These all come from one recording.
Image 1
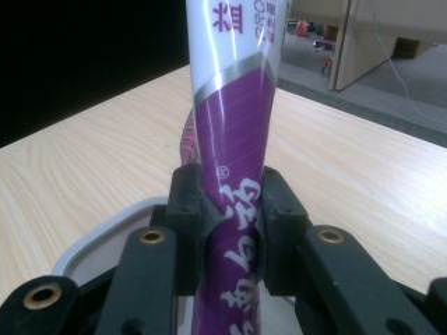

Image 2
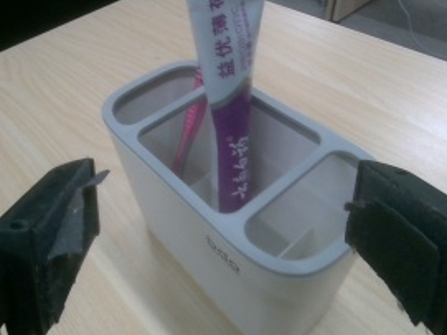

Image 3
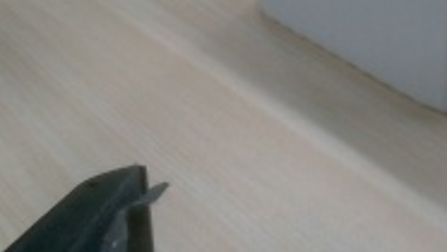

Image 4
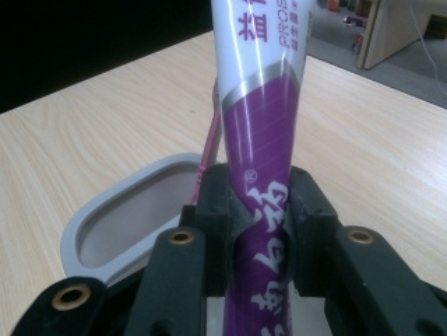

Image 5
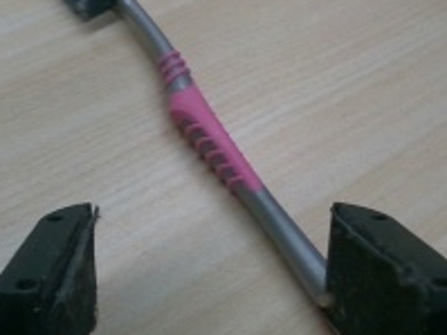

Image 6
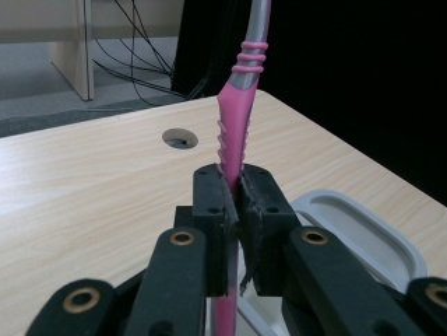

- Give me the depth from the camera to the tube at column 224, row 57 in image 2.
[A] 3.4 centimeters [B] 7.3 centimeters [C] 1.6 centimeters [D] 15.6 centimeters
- D
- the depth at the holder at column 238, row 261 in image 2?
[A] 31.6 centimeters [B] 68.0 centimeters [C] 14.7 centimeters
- C
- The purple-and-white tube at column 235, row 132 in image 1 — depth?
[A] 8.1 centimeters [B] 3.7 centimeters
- A
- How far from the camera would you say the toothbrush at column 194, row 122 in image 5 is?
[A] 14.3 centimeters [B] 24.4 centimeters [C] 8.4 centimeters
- A
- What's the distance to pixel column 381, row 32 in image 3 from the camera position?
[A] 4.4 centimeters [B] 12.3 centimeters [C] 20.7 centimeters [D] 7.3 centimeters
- C
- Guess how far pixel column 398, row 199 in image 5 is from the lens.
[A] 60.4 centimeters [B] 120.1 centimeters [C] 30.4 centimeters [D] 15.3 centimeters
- D
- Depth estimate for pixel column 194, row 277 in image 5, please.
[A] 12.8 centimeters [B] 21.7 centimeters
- A
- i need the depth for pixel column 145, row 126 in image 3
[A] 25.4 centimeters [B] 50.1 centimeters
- A
